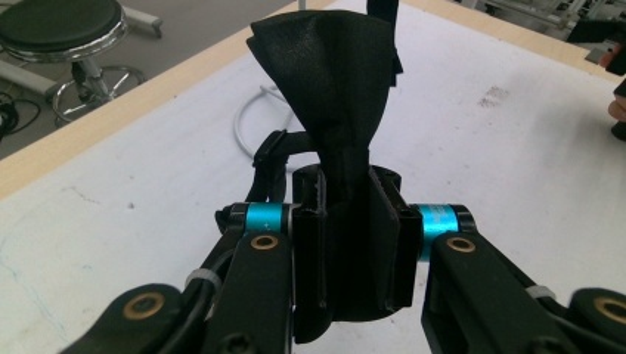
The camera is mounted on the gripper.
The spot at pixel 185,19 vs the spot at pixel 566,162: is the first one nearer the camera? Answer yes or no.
no

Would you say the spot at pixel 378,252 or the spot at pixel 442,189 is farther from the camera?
the spot at pixel 442,189

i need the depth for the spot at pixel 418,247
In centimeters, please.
7.9 cm

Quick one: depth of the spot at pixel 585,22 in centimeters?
32.0 cm

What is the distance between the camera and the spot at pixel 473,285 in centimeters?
5.8 cm

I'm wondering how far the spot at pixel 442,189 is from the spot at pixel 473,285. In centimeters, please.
27.1 cm

